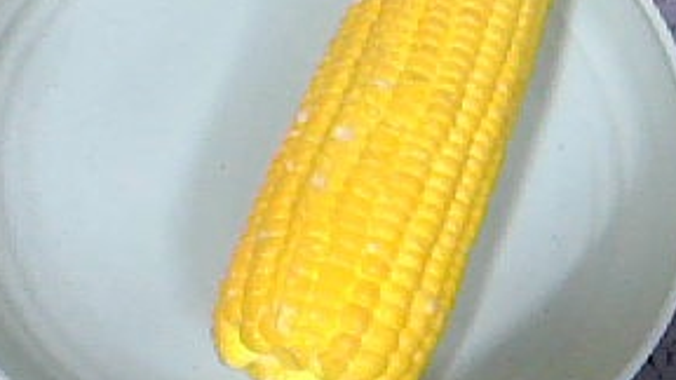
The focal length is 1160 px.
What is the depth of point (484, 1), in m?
0.265
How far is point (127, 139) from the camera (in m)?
0.289
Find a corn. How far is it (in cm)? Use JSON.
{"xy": [348, 263], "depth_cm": 23.8}
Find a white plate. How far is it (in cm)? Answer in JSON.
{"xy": [113, 48], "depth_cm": 29.9}
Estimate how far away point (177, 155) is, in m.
0.289
